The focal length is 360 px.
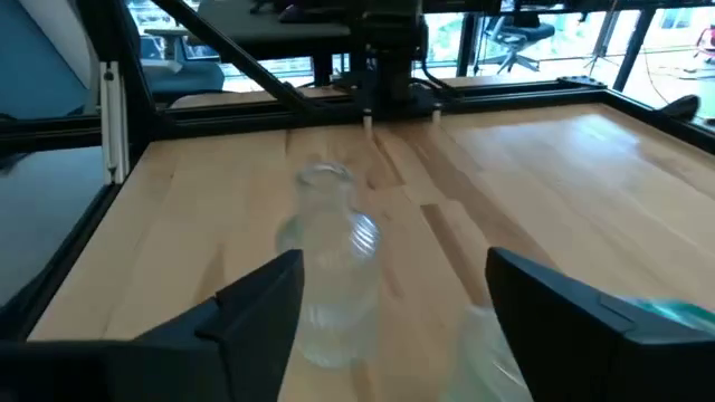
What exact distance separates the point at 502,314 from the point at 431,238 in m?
0.24

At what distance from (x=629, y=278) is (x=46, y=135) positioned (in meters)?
0.68

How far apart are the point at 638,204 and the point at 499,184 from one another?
0.457 feet

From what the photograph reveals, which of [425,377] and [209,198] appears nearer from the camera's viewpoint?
[425,377]

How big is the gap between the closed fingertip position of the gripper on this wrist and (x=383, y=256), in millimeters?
209

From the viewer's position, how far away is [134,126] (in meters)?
0.48

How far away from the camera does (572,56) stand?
3620mm

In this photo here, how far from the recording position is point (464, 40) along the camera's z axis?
2.45m

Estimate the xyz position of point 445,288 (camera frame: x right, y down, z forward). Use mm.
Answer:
(63, 68, 286)

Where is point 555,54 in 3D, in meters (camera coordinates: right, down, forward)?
(1.904, -1.473, 3.594)

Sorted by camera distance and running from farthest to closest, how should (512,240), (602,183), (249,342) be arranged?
(602,183) > (512,240) > (249,342)

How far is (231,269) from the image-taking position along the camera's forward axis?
0.994ft

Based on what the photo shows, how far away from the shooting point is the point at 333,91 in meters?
0.66

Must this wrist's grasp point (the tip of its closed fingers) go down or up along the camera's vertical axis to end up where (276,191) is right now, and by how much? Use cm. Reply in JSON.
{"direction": "up", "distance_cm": 3.0}

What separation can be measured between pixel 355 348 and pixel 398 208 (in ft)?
0.55

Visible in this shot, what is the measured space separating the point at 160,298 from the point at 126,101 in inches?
12.06

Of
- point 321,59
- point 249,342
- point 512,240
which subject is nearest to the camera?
point 249,342

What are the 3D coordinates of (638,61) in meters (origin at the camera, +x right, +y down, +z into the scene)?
(2.613, -1.336, 3.434)

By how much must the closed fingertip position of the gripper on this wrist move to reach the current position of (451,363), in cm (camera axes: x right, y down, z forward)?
(4.6, 8.6, 12.5)

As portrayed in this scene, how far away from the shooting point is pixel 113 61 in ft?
1.43

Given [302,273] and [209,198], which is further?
[209,198]

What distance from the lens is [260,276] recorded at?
8.3 centimetres

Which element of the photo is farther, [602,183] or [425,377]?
[602,183]

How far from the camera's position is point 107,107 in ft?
1.39

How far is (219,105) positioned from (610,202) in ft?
1.76

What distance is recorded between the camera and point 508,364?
15.9 centimetres

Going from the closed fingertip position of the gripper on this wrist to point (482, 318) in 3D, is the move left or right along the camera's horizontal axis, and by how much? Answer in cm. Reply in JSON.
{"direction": "right", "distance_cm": 4.9}
